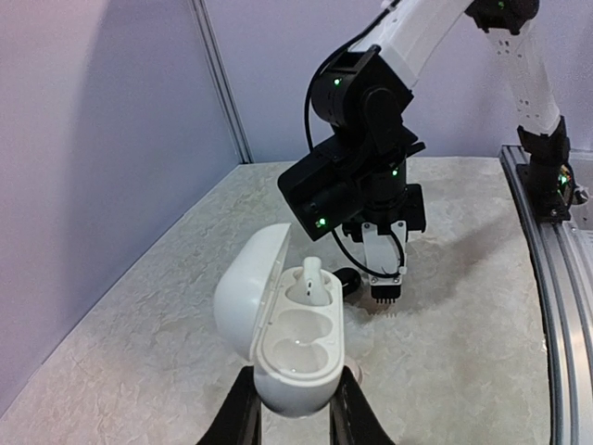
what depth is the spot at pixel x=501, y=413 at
215 mm
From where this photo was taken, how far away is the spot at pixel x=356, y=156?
267 mm
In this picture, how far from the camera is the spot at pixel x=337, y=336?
85 mm
